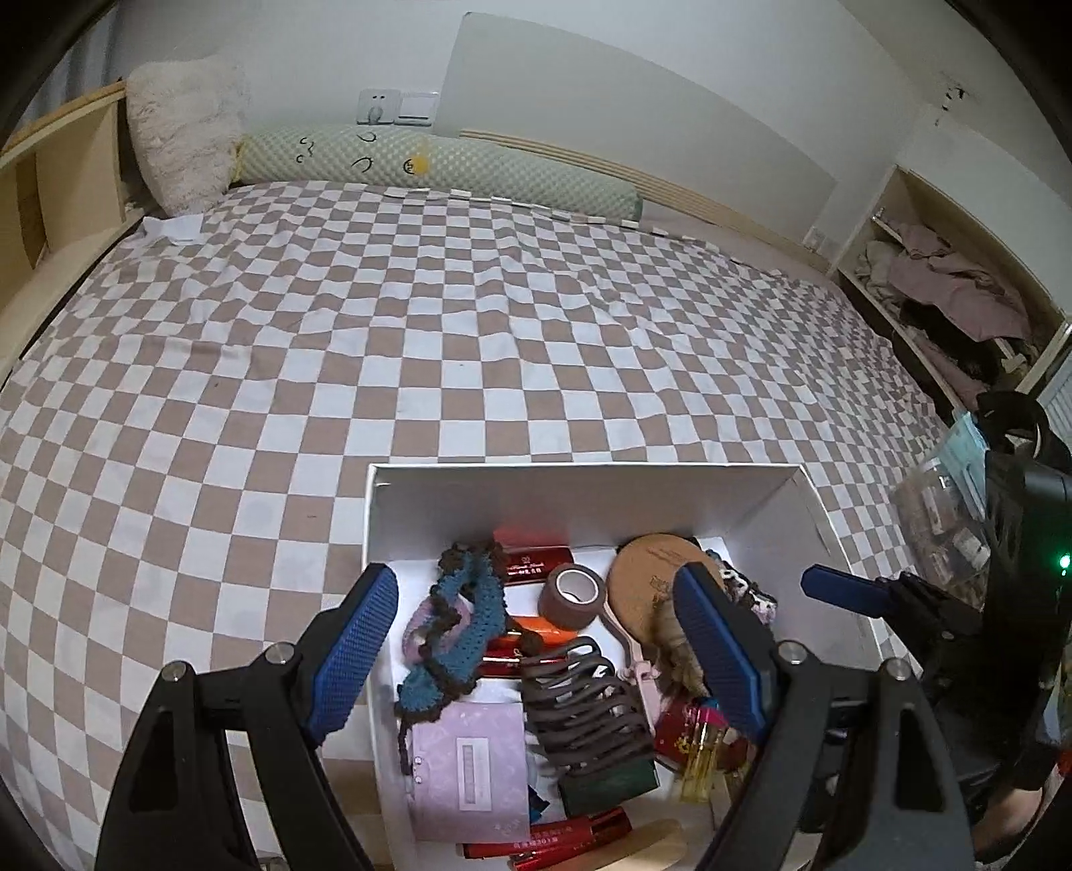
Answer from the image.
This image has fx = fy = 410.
Q: If the camera turned toward the white box located at [764, 518] and badly overshot, from which edge of the view would the white box located at [764, 518] leave, right or left?
A: left
Q: If the arm reached for the image centre instead of the white box located at [764, 518], which way would it be off from the white box located at [764, 518], right or left?
A: left
